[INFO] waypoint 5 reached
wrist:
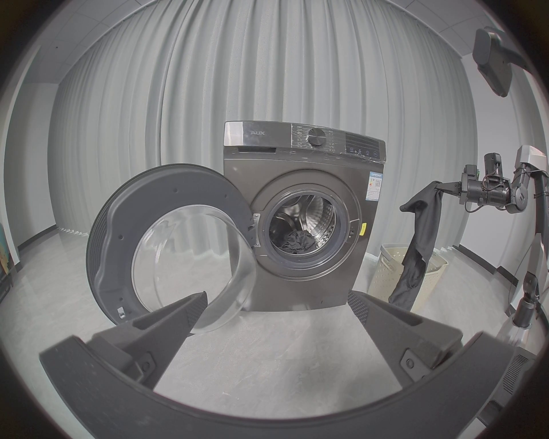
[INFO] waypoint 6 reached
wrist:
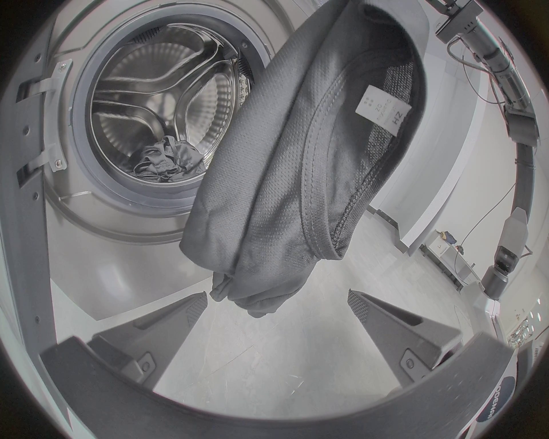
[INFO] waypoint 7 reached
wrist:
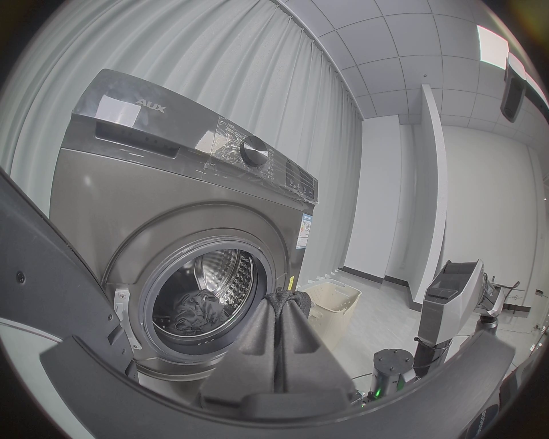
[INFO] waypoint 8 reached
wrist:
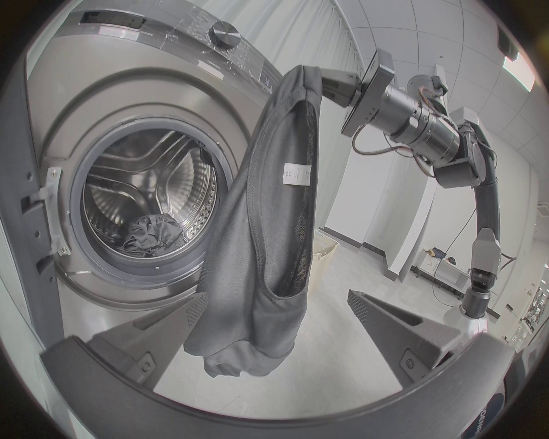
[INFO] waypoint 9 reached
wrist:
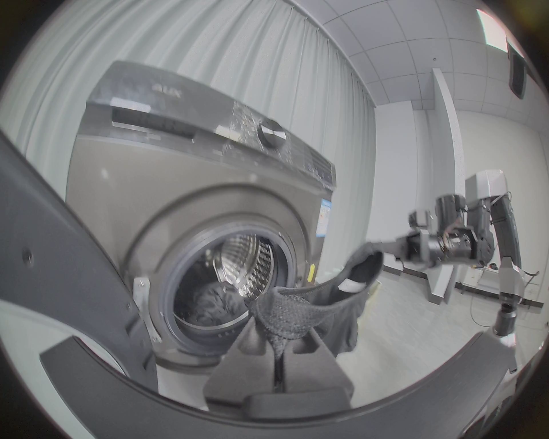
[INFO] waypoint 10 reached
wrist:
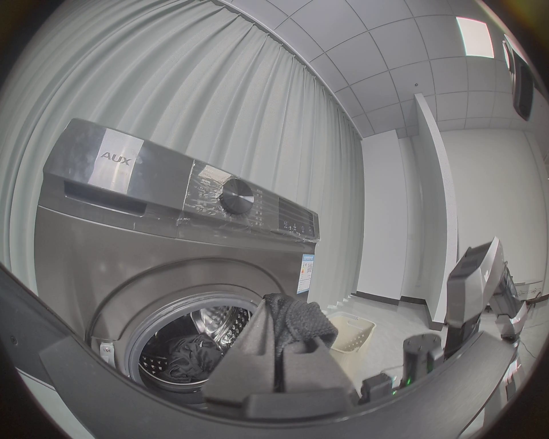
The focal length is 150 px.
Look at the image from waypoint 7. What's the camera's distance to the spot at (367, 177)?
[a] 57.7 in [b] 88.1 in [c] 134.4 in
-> b
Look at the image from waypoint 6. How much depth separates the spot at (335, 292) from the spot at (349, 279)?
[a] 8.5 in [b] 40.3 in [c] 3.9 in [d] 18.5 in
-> c
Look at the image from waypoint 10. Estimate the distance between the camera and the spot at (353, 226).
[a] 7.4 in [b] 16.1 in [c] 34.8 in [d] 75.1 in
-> d
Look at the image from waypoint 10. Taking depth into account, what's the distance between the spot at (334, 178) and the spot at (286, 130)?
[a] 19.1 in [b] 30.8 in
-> b
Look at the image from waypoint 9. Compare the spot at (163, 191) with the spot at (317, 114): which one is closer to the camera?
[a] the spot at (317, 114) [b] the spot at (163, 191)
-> b
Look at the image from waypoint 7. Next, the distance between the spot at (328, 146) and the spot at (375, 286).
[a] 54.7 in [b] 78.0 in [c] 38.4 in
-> b
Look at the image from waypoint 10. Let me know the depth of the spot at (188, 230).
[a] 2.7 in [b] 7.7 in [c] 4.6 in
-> b
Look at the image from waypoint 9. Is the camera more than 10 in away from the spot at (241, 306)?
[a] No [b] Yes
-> b
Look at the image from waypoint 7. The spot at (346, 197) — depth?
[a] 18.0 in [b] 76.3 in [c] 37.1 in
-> b
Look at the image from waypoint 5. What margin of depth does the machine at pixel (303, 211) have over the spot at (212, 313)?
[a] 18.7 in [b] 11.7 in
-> a
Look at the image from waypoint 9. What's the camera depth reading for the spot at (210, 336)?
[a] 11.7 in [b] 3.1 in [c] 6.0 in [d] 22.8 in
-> a
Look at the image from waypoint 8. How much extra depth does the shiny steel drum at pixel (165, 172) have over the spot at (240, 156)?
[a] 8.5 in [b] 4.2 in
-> b
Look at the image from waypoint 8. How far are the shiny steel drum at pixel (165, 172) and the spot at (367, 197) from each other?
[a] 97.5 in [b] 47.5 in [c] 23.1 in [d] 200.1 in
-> a
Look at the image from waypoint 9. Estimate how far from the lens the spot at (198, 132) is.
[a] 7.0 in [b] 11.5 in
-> a
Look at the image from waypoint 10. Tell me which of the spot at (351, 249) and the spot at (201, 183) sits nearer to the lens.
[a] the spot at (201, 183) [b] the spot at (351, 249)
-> a
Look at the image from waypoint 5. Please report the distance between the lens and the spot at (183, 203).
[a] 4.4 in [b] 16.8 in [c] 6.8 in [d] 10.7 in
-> d
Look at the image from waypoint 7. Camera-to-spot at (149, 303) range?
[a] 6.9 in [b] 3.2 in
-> a
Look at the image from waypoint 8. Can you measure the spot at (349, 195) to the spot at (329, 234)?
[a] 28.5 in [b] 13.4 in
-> a
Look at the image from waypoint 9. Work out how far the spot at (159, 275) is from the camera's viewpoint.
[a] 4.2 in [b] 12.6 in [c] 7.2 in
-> c
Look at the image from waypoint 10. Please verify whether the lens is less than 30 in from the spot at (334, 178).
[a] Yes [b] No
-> b
